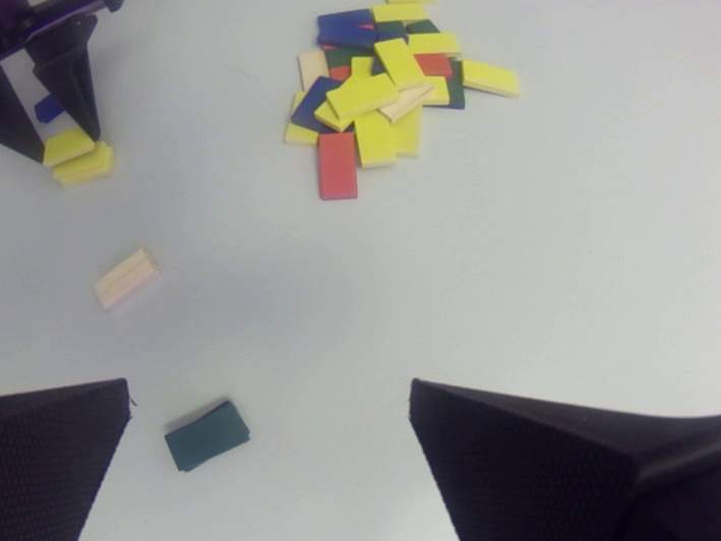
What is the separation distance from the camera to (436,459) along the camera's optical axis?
10.0cm

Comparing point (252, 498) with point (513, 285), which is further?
point (513, 285)

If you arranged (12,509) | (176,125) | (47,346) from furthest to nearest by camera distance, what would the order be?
(176,125)
(47,346)
(12,509)

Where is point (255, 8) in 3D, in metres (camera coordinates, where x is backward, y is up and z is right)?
(-0.342, 0.222, -0.080)

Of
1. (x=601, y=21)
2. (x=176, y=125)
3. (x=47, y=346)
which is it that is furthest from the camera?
(x=601, y=21)

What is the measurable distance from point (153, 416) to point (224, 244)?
109 mm

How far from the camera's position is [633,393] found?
23.0 centimetres

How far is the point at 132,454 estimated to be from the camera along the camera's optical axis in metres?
0.224

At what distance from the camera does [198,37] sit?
0.333 m

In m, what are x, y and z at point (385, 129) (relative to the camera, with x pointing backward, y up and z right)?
(-0.278, 0.086, 0.017)

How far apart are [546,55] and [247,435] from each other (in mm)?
335

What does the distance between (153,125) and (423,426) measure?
291 millimetres

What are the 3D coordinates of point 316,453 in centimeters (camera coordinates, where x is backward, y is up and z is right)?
(-22.5, -9.3, -2.0)

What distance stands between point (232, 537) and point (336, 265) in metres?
0.160

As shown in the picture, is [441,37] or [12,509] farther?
[441,37]

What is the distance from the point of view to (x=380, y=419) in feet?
0.757

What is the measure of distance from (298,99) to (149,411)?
21.9 cm

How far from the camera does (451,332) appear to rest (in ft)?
0.806

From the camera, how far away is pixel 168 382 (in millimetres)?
239

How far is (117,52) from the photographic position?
1.100 ft

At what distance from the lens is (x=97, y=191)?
0.933 ft

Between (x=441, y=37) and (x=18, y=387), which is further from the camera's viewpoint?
(x=441, y=37)

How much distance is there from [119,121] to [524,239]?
0.968ft
